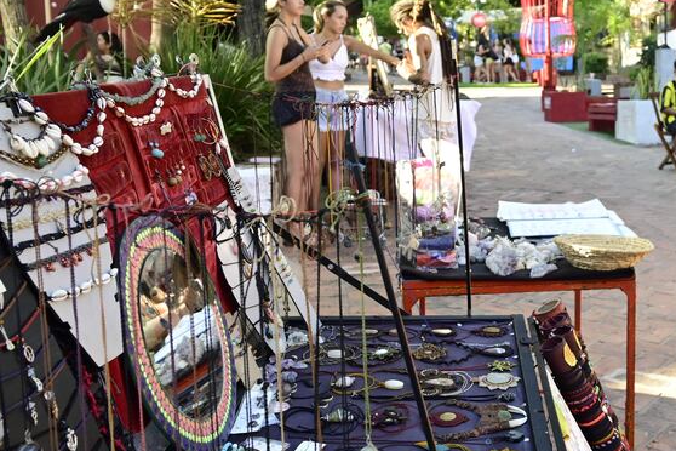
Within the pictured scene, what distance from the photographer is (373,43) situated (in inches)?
277

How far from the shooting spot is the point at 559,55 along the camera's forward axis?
25.0 meters

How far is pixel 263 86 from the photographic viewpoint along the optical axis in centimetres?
687

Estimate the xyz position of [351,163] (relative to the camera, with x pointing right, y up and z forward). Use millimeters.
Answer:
(34, 149, 2038)

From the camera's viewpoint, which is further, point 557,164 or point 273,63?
point 557,164

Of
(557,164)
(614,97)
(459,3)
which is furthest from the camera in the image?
(459,3)

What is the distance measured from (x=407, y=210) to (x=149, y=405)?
2067 mm

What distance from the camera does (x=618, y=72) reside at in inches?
1000

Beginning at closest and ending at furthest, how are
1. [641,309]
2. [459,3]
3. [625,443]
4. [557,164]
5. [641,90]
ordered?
[625,443] < [641,309] < [557,164] < [641,90] < [459,3]

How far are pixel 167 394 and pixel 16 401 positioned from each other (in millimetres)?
492

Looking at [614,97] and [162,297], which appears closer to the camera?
[162,297]

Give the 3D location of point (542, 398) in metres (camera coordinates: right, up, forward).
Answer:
(0.56, -0.47, 2.29)

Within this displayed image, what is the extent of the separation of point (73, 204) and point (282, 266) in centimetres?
114

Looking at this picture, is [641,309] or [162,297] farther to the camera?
[641,309]

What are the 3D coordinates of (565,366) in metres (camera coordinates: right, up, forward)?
(0.71, -0.44, 2.63)

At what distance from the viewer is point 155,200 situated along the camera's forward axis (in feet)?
7.36

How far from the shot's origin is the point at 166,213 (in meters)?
1.66

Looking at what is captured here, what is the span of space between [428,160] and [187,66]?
1.48 metres

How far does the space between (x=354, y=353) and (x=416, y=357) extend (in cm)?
20

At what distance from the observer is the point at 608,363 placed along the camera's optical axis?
4176mm

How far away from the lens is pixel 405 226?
3.74 meters

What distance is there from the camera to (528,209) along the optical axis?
4468 mm

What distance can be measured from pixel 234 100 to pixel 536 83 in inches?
989
